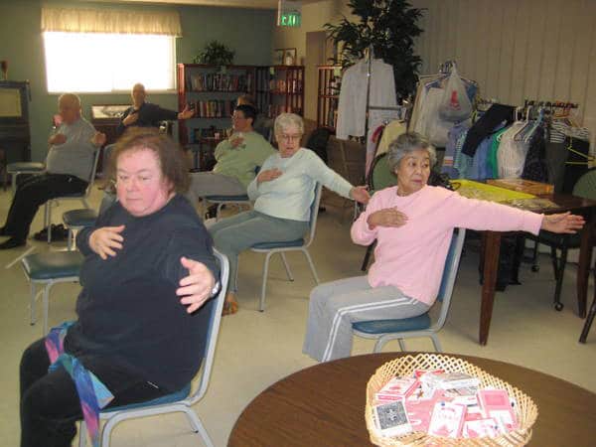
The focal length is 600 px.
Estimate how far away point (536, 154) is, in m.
4.133
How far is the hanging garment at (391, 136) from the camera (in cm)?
519.9
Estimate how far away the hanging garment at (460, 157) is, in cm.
456.2
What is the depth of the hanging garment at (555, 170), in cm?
425.8
